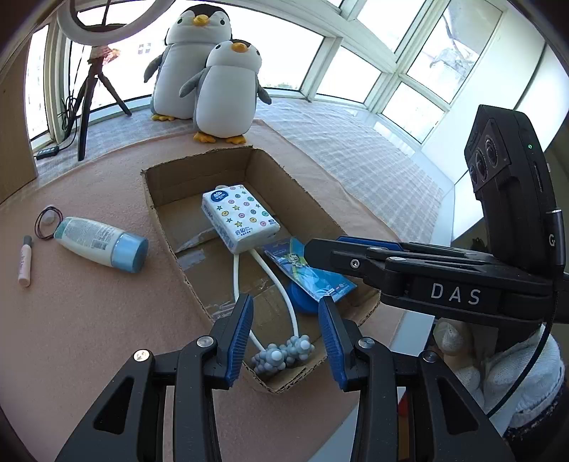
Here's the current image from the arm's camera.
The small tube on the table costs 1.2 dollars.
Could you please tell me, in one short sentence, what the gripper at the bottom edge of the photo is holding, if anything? It does not appear to be holding anything.
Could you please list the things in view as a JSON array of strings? ["open cardboard box", "white pack with blue stars", "blue packet", "round blue object", "white strap or cord", "bumpy pale grey object", "bottle with a blue cap", "small white tube", "dark coiled band", "two plush penguins", "black tripod", "black grippers", "table", "windows"]
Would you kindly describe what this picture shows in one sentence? Black gripper fingers reach over an open cardboard box of assorted items on a table, with another black gripper at the right and two plush penguins by the windows behind.
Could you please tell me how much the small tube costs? 1.2 dollars
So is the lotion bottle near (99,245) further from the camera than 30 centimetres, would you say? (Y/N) N
